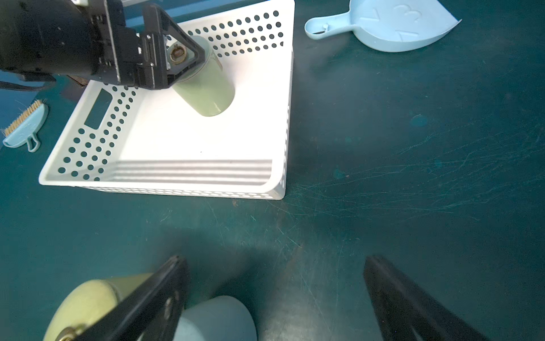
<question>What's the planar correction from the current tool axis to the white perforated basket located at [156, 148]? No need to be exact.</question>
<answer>Left by 21 centimetres, down by 4 centimetres</answer>
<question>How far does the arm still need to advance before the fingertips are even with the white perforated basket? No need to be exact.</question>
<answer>25 centimetres</answer>
